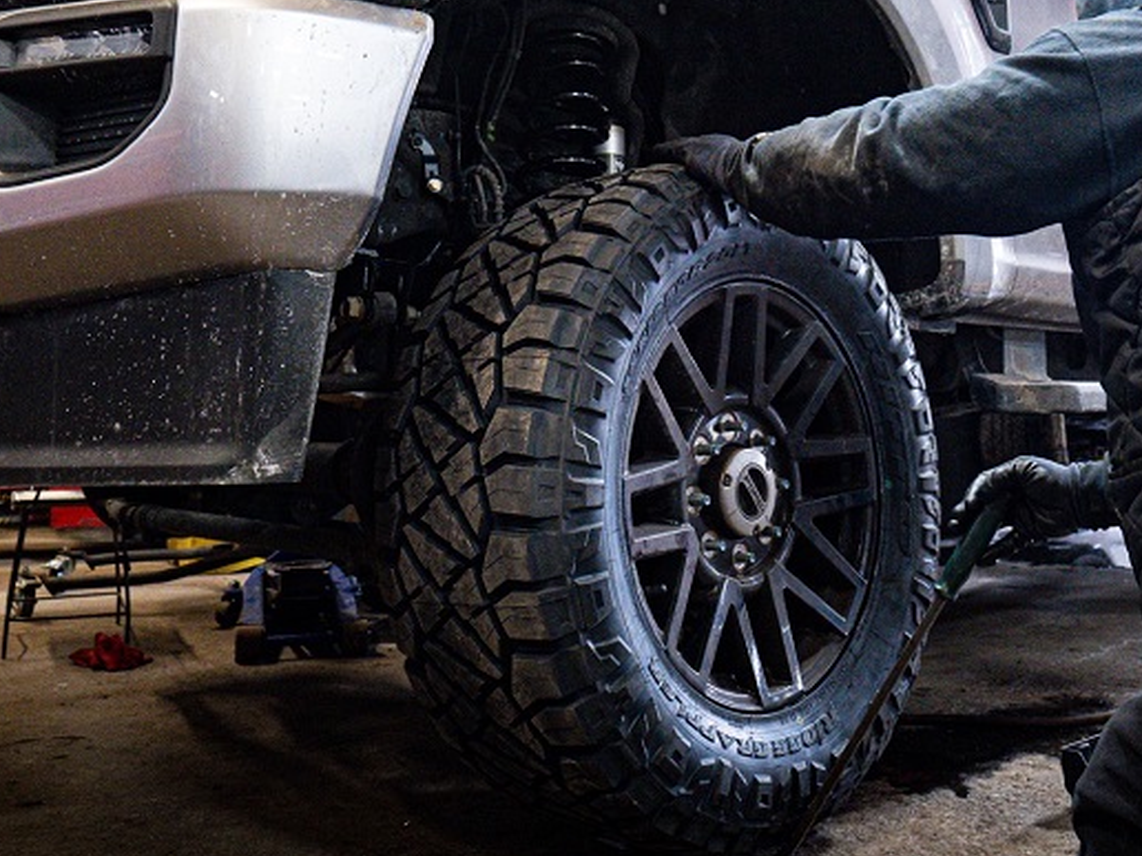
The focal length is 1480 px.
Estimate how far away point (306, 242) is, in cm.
162.4
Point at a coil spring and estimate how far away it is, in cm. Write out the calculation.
Pixel: (569, 100)
Edge pixels: (567, 178), (574, 25)
Apparent span = √((574 − 567)² + (178 − 25)²) = 153 px
True span ≈ 23.5 cm
Depth = focal length × true span ÷ apparent span = 1480 × 23.5 ÷ 153 = 227.3 cm
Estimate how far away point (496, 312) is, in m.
1.806
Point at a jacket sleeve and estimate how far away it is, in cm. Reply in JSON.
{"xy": [981, 142], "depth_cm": 160.2}
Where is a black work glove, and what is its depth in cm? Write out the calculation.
Pixel: (1041, 498)
Edge pixels: (959, 505), (1107, 496)
Apparent span = √((1107 − 959)² + (505 − 496)²) = 148 px
True span ≈ 21.3 cm
Depth = focal length × true span ÷ apparent span = 1480 × 21.3 ÷ 148 = 213.0 cm
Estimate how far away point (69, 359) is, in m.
1.666
